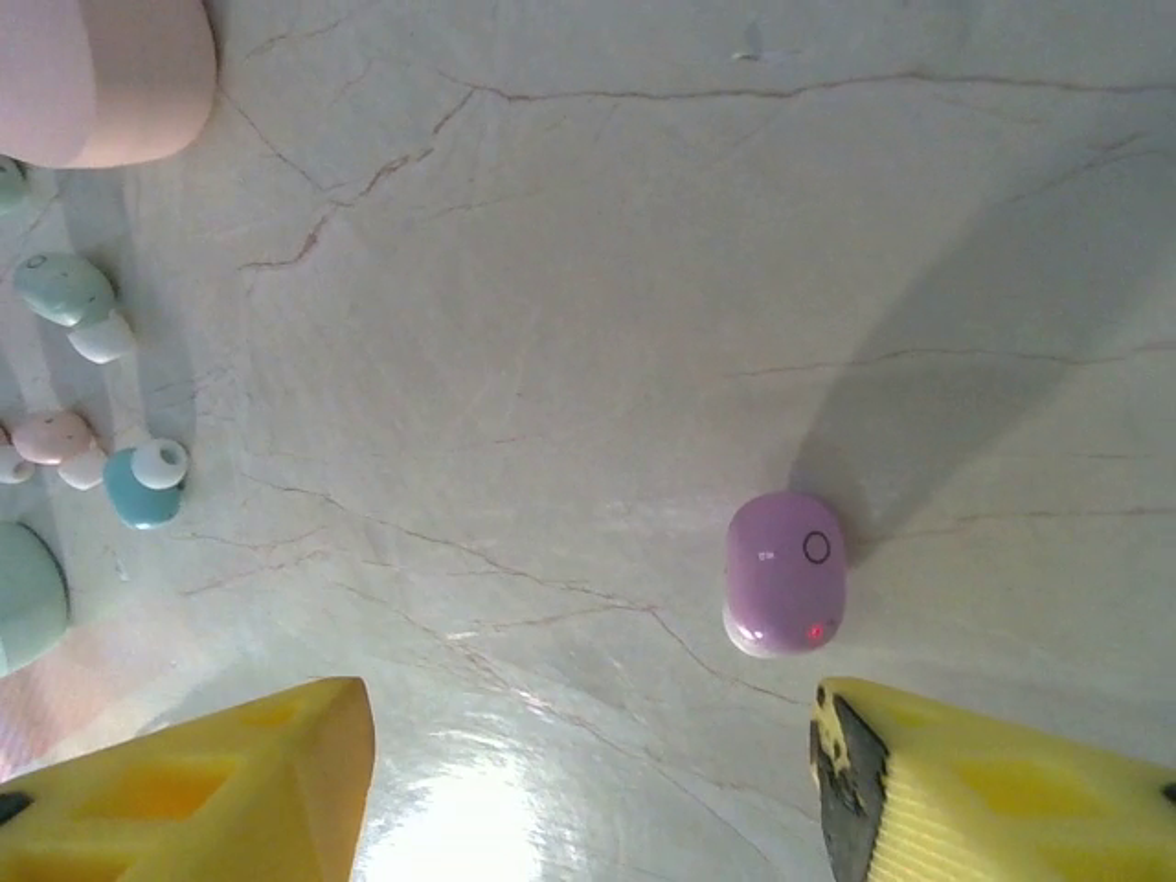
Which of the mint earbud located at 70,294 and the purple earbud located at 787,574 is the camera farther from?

That would be the mint earbud.

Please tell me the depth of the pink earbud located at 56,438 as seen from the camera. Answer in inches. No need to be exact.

Approximately 8 in.

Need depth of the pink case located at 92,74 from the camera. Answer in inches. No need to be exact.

4 in.

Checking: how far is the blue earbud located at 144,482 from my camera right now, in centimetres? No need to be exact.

Depth: 17 cm.

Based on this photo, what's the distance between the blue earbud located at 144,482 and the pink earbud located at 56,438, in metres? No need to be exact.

Estimated: 0.04 m.

